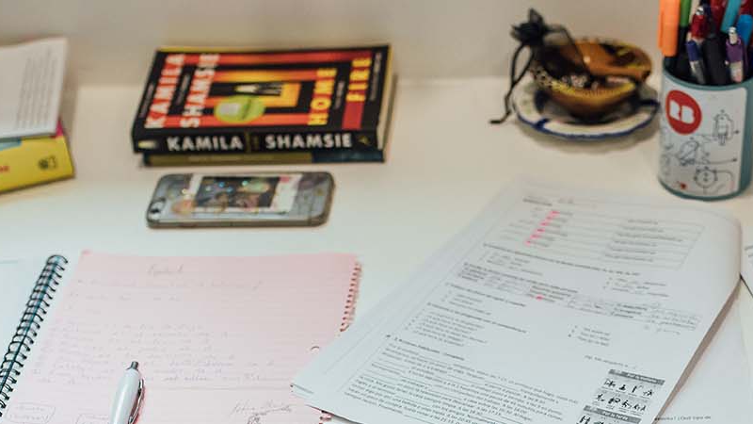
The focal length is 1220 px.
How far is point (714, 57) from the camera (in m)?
0.930
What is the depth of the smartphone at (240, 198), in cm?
102.1
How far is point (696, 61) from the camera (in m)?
0.926
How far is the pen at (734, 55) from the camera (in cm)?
91.8
